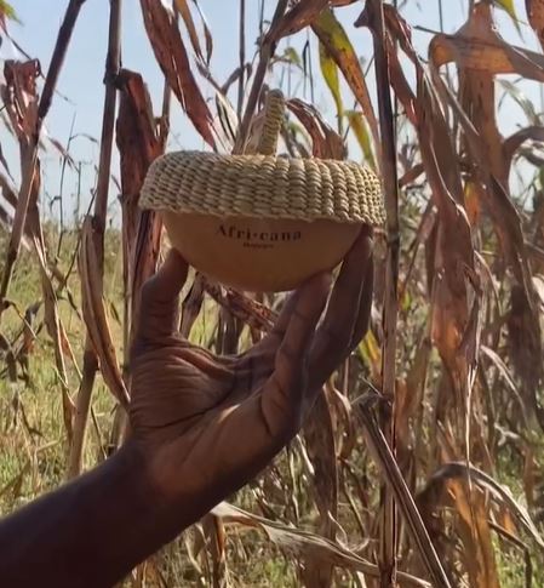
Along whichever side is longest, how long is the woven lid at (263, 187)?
Best guess, 12.9 cm.
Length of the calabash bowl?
I'd guess 13.5 cm.
